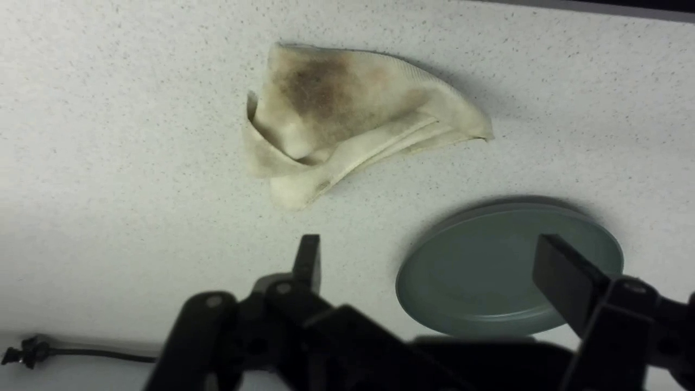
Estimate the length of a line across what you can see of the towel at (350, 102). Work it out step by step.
True size ≈ 16.9 cm
Endpoints: (244, 142), (431, 73)
Size in the image = √((431 - 244)² + (142 - 73)²) = 199 px
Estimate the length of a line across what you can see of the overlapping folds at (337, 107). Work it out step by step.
True size ≈ 16.9 cm
Endpoints: (244, 142), (430, 73)
Size in the image = √((430 - 244)² + (142 - 73)²) = 198 px
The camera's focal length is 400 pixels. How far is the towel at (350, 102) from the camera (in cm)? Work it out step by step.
Distance = focal length × true size / size in the image = 400 × 16.9 / 199 = 34.0 cm
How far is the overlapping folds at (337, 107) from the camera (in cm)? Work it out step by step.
Distance = focal length × true size / size in the image = 400 × 16.9 / 198 = 34.1 cm
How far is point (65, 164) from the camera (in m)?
0.42
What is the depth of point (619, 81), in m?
0.33
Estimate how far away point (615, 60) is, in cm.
31.6
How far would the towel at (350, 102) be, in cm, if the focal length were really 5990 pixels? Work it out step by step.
Distance = focal length × true size / size in the image = 5990 × 16.9 / 199 = 508.7 cm
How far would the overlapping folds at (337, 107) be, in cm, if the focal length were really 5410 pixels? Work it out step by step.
Distance = focal length × true size / size in the image = 5410 × 16.9 / 198 = 461.8 cm
